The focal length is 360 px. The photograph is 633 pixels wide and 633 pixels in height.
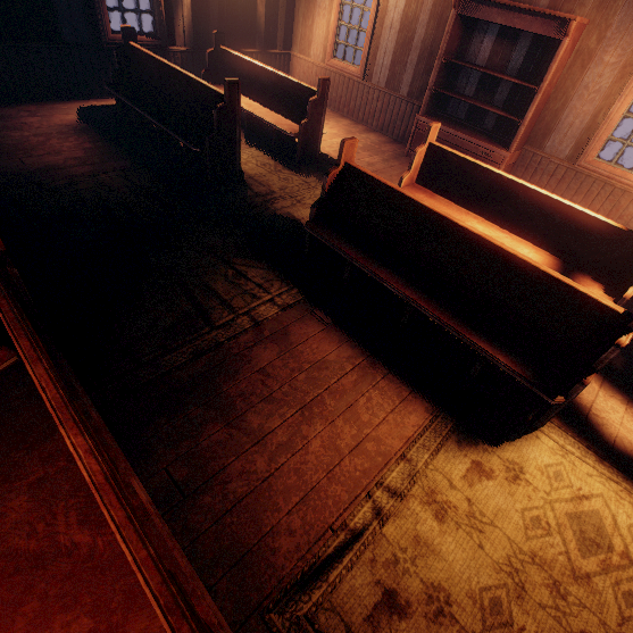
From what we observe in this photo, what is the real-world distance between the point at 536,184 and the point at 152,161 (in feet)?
21.4

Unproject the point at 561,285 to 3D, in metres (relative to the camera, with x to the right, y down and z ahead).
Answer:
(1.93, -0.25, 2.78)

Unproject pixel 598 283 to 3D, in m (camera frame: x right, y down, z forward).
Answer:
(3.16, -0.38, 3.94)

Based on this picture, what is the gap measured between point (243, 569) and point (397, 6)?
9059 millimetres

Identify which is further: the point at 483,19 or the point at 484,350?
the point at 483,19

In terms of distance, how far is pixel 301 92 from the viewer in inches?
234

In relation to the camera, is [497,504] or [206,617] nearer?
[206,617]

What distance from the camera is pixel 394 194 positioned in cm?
352

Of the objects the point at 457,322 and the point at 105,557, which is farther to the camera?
the point at 457,322

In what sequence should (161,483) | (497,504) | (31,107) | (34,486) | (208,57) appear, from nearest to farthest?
(34,486) → (161,483) → (497,504) → (31,107) → (208,57)

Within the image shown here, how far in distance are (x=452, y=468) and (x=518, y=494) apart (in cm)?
48

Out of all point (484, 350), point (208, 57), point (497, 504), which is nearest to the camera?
point (497, 504)

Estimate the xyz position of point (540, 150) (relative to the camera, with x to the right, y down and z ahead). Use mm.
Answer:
(3950, -2932, 6137)

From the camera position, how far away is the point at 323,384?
3.10 metres

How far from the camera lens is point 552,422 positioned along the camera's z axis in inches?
124

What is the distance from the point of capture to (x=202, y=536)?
2233 millimetres

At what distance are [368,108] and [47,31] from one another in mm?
6046

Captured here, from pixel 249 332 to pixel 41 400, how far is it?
5.25ft

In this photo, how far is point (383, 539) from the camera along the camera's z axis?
7.62 feet

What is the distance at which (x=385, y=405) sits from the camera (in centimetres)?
305

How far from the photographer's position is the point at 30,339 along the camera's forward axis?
1703mm

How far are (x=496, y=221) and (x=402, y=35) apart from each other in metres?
5.02

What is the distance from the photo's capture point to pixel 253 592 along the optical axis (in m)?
2.08
